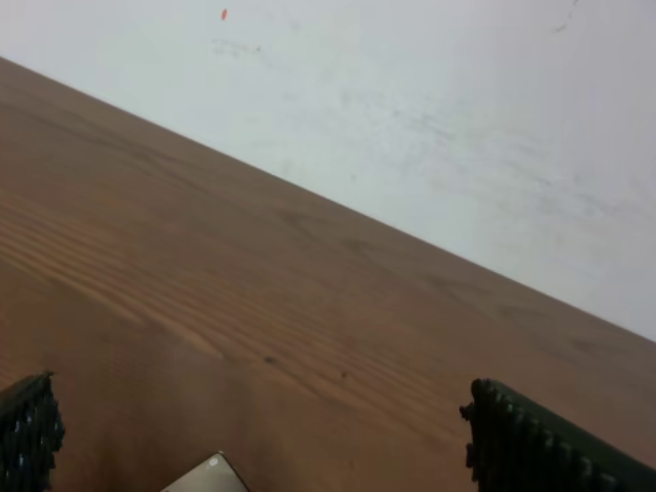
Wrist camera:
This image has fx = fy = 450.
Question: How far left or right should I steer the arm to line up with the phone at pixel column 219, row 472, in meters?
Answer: 0.032m left.

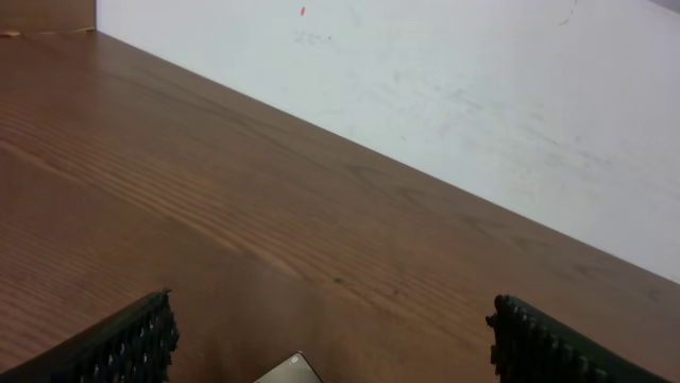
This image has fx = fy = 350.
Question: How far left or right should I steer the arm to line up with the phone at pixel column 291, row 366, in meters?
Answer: 0.037m left.

